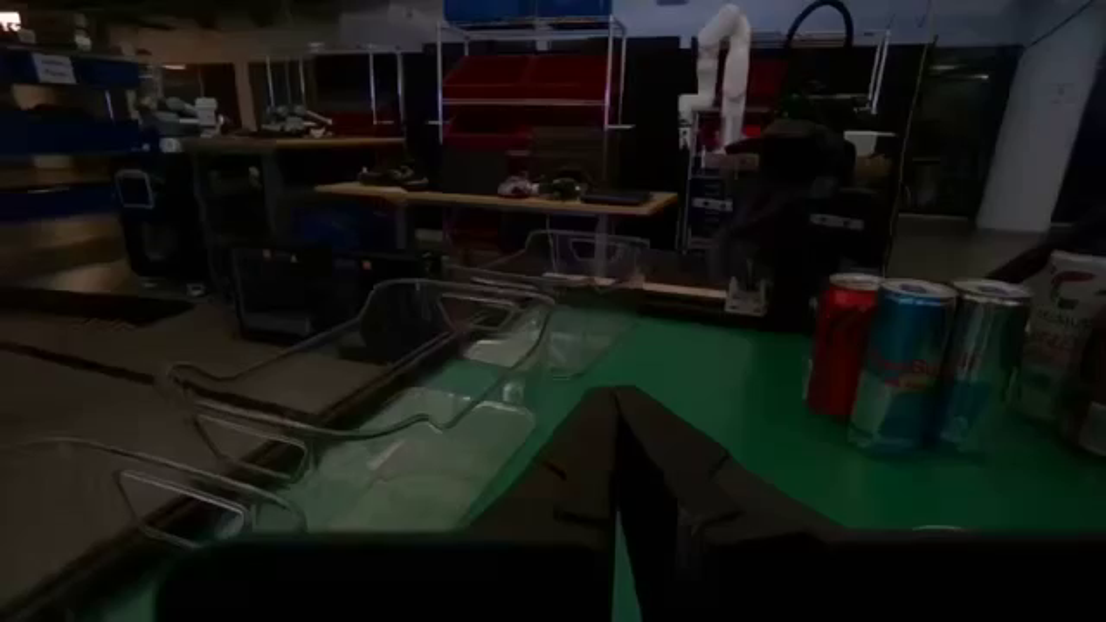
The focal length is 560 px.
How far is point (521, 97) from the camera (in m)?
3.537
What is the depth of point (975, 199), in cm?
440.4
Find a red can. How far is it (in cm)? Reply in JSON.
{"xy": [847, 308], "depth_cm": 46.1}
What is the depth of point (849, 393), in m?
0.474
